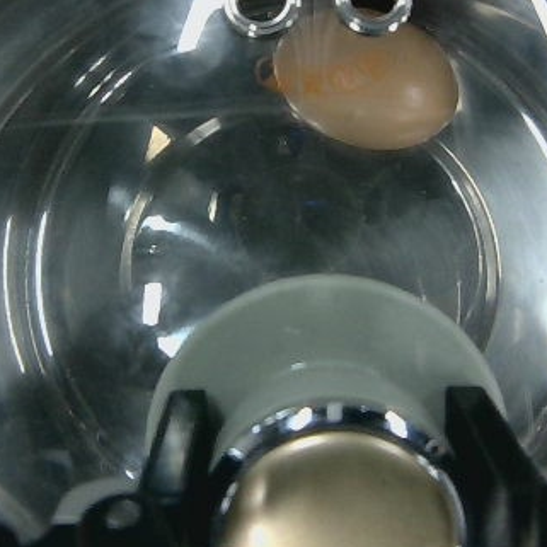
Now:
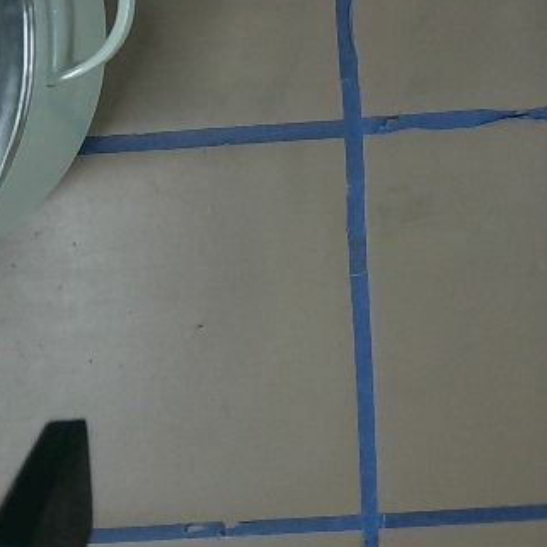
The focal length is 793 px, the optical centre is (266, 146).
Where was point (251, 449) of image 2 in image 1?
out of view
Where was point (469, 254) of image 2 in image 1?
out of view
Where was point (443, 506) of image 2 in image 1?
out of view
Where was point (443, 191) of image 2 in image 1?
out of view
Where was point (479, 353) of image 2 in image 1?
out of view
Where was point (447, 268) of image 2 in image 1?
out of view
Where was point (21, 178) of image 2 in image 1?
out of view
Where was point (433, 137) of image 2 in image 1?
out of view
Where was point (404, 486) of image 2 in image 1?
out of view
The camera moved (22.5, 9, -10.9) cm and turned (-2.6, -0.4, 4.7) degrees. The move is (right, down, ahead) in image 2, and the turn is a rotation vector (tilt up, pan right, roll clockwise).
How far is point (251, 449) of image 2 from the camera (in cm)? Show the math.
Same point in image 1: out of view, so can't triangulate
Estimated depth ≈ 46.5 cm
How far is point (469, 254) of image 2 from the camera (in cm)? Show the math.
Same point in image 1: out of view, so can't triangulate
Estimated depth ≈ 44.4 cm
